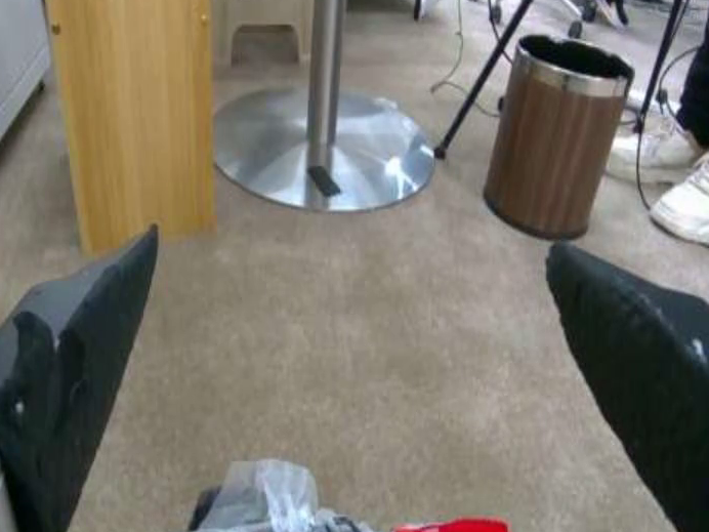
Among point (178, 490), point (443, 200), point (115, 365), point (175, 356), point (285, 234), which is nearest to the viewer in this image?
point (115, 365)

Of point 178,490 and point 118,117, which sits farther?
point 118,117

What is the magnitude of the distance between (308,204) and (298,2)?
0.751 metres

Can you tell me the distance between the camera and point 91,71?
69.0 cm

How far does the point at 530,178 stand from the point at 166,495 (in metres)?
0.770

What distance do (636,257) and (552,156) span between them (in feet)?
0.715

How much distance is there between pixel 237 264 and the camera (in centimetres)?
84.2

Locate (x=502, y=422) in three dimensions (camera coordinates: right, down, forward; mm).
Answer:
(195, 156, 686)

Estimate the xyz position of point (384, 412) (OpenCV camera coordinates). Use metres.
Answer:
(0.038, 0.145, 0.673)

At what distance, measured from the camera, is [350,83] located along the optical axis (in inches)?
57.08

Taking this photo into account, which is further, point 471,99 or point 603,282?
point 471,99

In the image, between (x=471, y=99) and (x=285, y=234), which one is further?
(x=471, y=99)

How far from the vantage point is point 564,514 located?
1.985 feet

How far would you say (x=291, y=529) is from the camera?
0.827ft

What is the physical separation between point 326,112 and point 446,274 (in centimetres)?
43.4

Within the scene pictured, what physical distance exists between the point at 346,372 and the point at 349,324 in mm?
80

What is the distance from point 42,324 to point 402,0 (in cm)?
231.0

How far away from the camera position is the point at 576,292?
11.4 cm

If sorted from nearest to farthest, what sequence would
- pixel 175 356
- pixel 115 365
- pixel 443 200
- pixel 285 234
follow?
pixel 115 365, pixel 175 356, pixel 285 234, pixel 443 200

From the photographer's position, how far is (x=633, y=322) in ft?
0.328

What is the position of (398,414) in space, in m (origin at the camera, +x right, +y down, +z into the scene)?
(0.056, 0.147, 0.673)

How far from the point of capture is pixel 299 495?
0.895 ft

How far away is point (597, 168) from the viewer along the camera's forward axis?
0.977 metres
